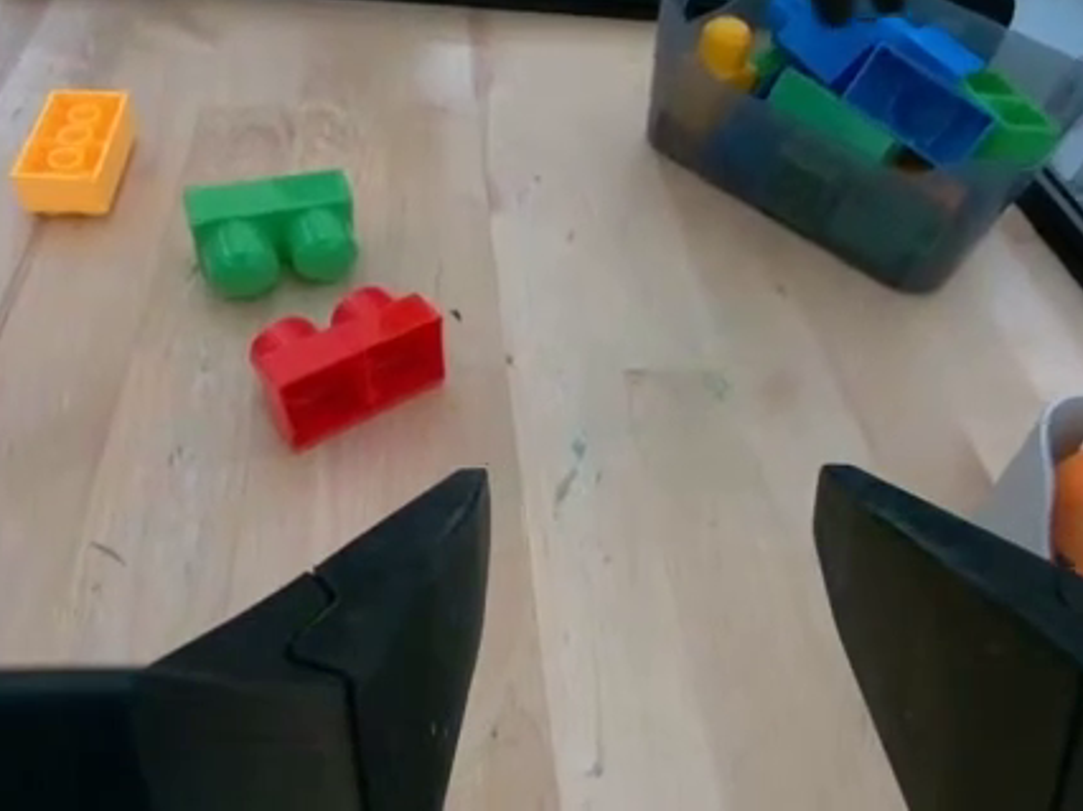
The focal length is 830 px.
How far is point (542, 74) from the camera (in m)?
0.48
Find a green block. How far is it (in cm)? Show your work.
Pixel: (270, 224)
Edge pixels: (197, 244), (351, 226)
Apparent span = √((351 − 197)² + (244 − 226)²) = 155 px
Actual span ≈ 5.8 cm
Depth = focal length × actual span / apparent span = 830 × 5.8 / 155 = 31.1 cm
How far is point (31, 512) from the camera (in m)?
0.26
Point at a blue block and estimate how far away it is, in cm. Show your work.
Pixel: (936, 120)
Edge pixels: (865, 66), (974, 148)
Apparent span = √((974 − 865)² + (148 − 66)²) = 136 px
Actual span ≈ 6.4 cm
Depth = focal length × actual span / apparent span = 830 × 6.4 / 136 = 39.1 cm
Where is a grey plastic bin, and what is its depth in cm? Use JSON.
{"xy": [903, 222], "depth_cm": 37.6}
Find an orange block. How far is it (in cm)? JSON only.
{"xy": [77, 148], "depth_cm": 34.5}
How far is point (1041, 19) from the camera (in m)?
1.73
